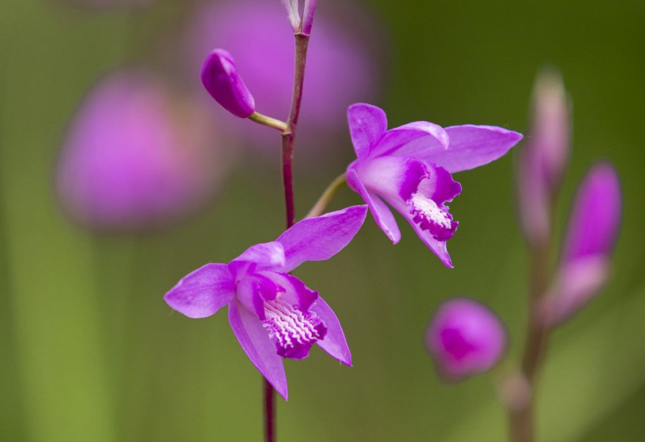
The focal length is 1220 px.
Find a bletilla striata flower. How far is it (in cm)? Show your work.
Pixel: (275, 294)
Opposite edges: (230, 326), (366, 212)
Size in the image = sqrt((366 - 230)**2 + (326 - 212)**2) = 177 px
Physical size ~ 3.6 cm
Depth = focal length * physical size / size in the image = 1220 * 3.6 / 177 = 24.8 cm
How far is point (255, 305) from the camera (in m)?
0.251
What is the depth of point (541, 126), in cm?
34.1
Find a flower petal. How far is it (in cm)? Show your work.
Pixel: (463, 147)
Opposite edges: (394, 153), (520, 139)
Size in the image = sqrt((520 - 394)**2 + (153 - 139)**2) = 127 px
Physical size ~ 2.8 cm
Depth = focal length * physical size / size in the image = 1220 * 2.8 / 127 = 26.9 cm
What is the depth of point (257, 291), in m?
0.251
